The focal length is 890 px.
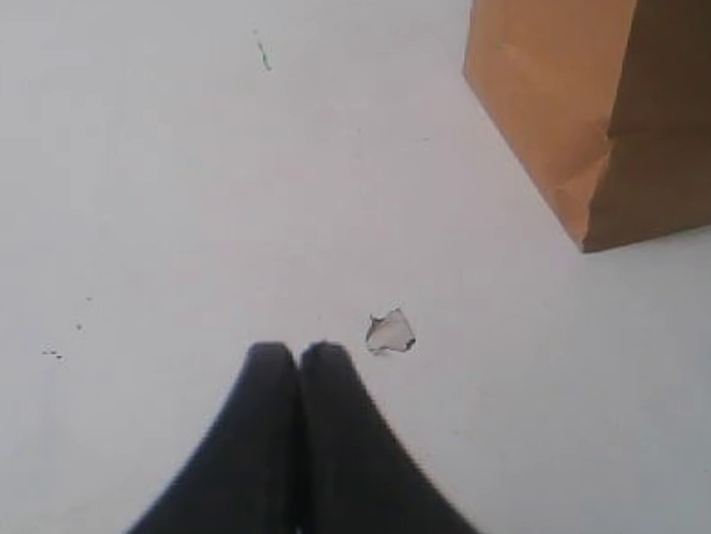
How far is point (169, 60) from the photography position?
52.6cm

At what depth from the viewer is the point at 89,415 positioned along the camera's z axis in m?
0.365

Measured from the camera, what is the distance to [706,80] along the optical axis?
35.0 cm

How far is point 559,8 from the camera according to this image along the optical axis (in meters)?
0.362

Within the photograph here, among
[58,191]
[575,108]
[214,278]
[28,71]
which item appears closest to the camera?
[575,108]

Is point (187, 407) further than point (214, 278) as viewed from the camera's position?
No

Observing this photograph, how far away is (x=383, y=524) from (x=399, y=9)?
51.4 cm

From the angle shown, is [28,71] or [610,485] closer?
[610,485]

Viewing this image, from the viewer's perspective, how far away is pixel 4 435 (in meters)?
0.358

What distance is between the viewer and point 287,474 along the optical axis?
3.54 inches

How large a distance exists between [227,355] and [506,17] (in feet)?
0.653

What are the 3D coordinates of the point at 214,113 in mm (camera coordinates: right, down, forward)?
(-79, -86, 493)

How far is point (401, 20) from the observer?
55.1cm

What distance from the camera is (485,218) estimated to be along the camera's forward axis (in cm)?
43.8

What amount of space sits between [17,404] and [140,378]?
51 millimetres

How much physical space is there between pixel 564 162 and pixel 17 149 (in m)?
0.286

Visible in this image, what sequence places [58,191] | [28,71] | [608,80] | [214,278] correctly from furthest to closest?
1. [28,71]
2. [58,191]
3. [214,278]
4. [608,80]

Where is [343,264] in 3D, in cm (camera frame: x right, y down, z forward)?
(-0.6, -0.1, 41.8)

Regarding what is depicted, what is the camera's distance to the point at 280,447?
9.1 cm

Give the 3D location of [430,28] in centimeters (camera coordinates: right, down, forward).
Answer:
(4.7, -14.7, 54.4)

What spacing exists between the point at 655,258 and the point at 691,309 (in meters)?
0.030

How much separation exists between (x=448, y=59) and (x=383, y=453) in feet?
1.498

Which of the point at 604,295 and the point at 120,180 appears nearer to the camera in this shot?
the point at 604,295
